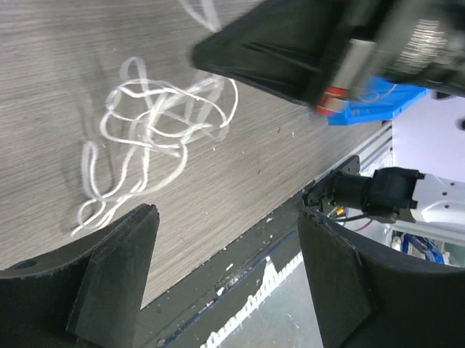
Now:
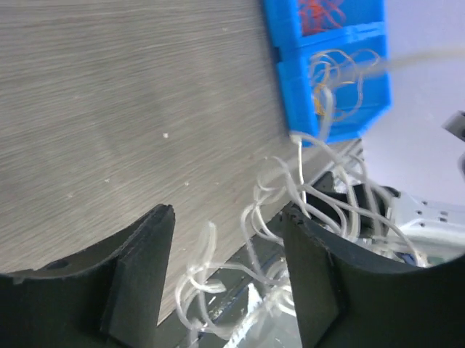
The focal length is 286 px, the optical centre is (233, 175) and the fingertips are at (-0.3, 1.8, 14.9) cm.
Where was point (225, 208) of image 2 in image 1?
[249, 178]
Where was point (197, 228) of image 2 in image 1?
[221, 193]
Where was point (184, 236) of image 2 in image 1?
[208, 201]
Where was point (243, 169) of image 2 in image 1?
[269, 141]
